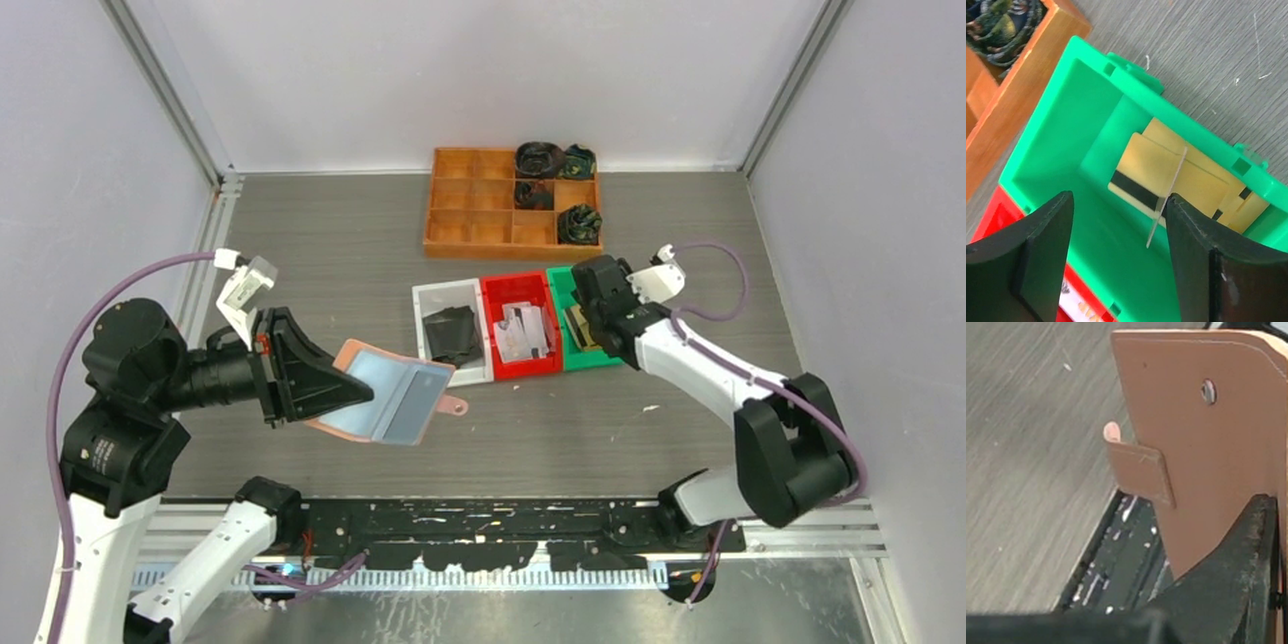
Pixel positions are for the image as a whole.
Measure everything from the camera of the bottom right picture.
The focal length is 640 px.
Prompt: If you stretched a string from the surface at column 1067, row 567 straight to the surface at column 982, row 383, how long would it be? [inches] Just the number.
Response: 7.0

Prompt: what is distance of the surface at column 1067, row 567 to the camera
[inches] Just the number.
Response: 21.9

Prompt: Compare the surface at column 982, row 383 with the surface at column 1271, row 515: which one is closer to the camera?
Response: surface at column 1271, row 515

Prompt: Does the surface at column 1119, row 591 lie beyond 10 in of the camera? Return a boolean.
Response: True

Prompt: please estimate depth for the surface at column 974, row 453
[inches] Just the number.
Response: 22.4

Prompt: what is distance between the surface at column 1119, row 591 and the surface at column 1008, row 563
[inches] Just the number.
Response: 3.6

